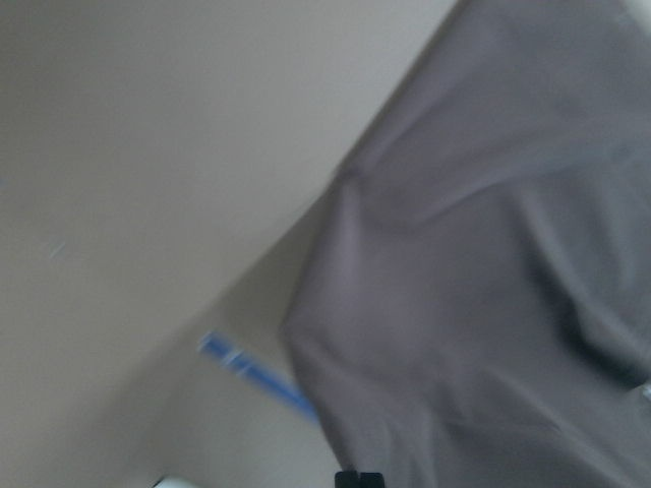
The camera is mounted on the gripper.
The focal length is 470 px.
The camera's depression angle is 72 degrees.
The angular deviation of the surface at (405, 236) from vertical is 85 degrees.
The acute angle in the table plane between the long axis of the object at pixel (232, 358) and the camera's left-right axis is 38 degrees.
